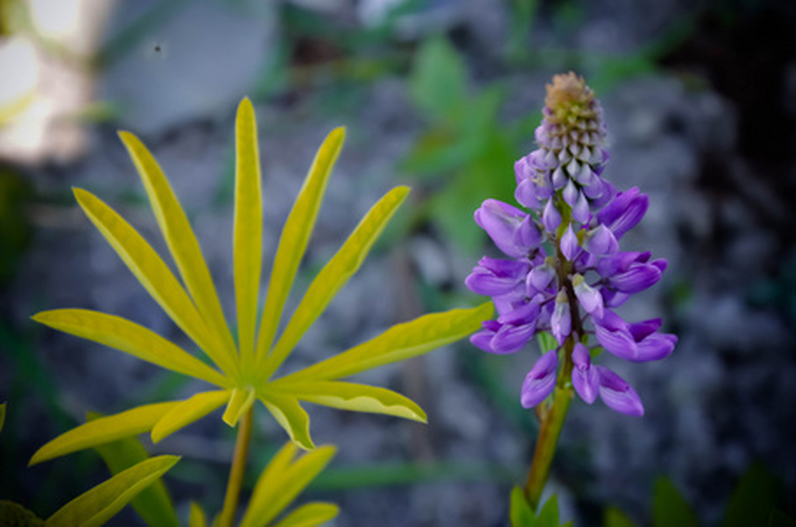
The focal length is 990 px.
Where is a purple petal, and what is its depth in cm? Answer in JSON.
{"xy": [584, 375], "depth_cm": 24.1}
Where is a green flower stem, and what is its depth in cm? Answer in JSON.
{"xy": [549, 434], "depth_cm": 25.2}
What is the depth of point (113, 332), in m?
0.244
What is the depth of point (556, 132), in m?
0.236
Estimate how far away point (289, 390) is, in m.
0.263
